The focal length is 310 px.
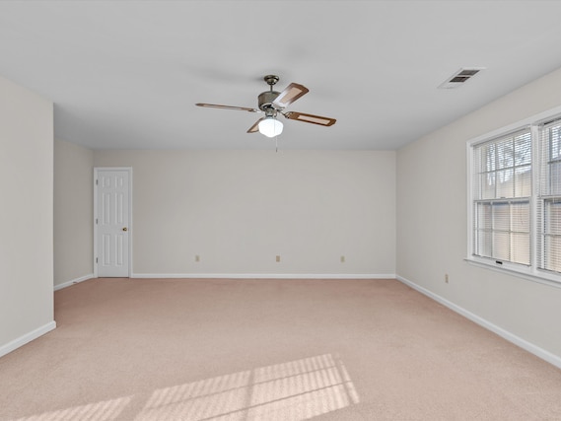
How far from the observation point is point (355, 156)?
607cm

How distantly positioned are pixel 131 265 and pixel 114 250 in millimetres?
428

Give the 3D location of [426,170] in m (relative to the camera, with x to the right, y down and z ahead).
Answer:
(2.24, -0.62, 4.85)

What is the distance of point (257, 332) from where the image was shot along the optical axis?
3278 millimetres

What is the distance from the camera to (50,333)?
3.20 metres

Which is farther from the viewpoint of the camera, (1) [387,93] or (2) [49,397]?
(1) [387,93]

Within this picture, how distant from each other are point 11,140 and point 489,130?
4737 millimetres

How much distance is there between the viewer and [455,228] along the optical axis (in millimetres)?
4064

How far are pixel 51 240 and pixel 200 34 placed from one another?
276 cm

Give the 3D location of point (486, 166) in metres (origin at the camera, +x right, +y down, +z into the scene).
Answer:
(2.34, -0.50, 3.61)

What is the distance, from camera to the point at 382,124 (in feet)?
14.1

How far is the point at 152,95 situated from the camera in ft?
10.3

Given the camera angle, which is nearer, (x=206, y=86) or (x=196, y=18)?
(x=196, y=18)

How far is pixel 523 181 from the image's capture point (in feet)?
10.1

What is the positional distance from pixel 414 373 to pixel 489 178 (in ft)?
7.76

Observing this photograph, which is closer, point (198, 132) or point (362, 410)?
point (362, 410)

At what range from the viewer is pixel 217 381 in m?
2.32

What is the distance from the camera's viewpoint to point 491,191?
354cm

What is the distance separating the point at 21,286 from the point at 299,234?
4201mm

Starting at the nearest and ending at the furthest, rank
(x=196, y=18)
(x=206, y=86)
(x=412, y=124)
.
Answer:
(x=196, y=18), (x=206, y=86), (x=412, y=124)

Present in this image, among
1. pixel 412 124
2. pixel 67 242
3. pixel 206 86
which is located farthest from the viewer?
pixel 67 242

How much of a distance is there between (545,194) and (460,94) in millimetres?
1205

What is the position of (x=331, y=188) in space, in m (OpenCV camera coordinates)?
(0.98, -0.42, 6.06)
